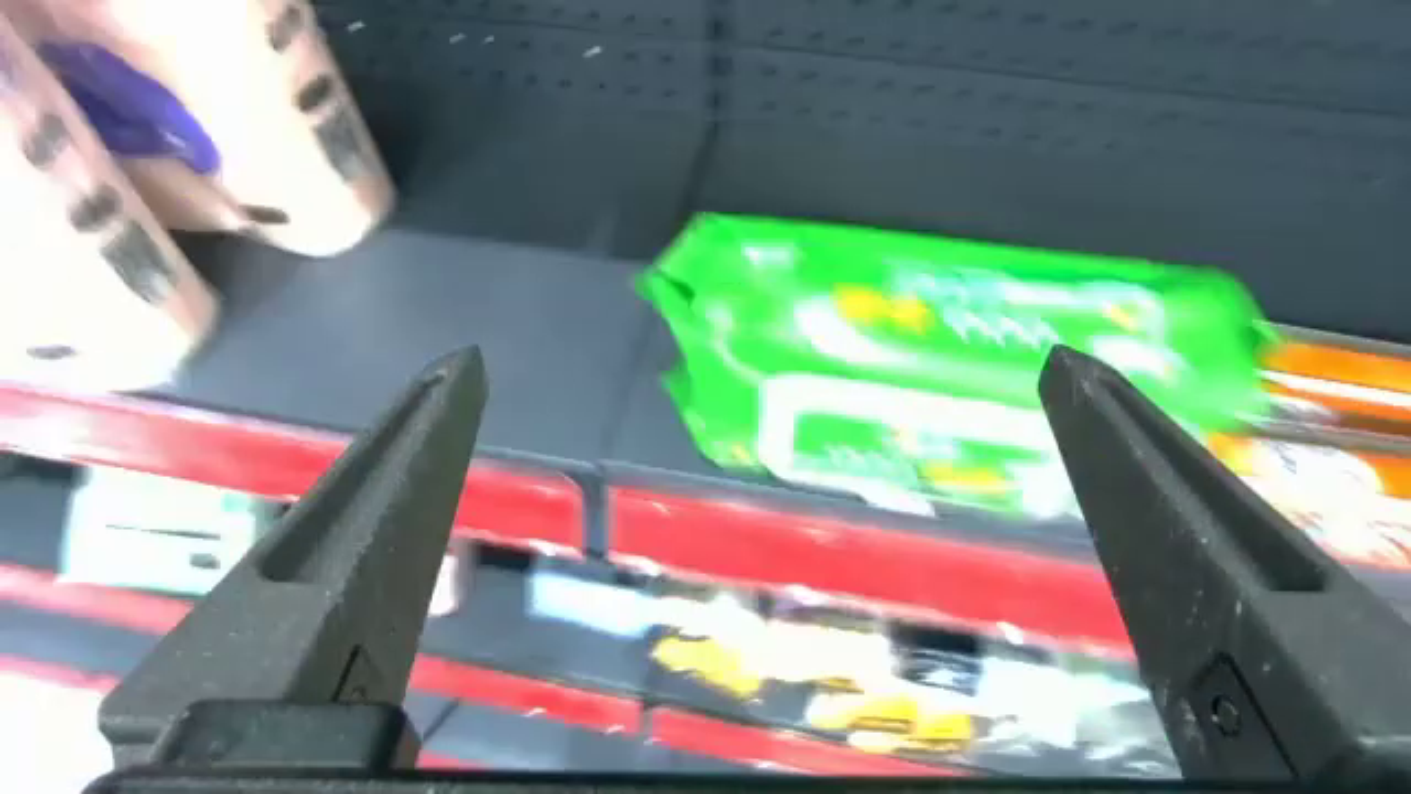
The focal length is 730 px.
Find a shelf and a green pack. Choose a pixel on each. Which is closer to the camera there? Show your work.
Shelf: at (464, 298), depth: about 40.6 cm
Green pack: at (949, 376), depth: about 25.8 cm
Depths: 25.8 < 40.6
Closer: green pack
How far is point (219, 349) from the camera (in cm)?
38.3
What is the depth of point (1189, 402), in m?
0.243
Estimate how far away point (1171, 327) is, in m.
0.254
